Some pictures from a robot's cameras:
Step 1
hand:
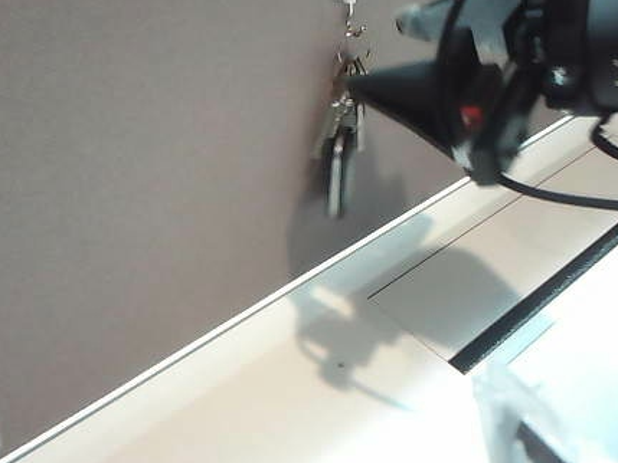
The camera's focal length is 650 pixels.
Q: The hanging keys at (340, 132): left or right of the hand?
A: right
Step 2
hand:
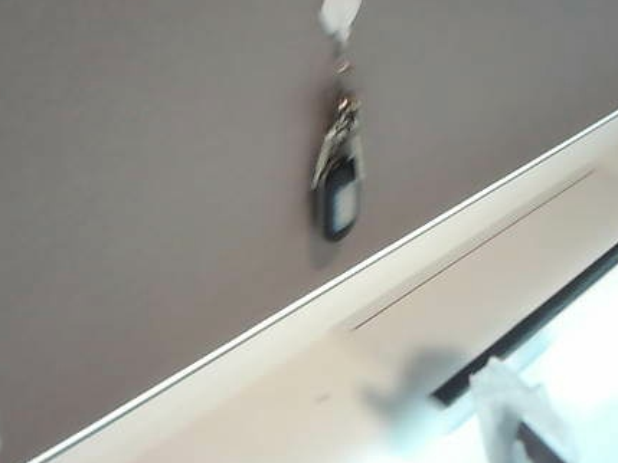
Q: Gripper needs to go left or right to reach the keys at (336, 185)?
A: right
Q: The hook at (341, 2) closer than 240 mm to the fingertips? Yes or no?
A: no
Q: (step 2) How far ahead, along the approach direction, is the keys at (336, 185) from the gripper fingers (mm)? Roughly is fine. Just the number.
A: 331
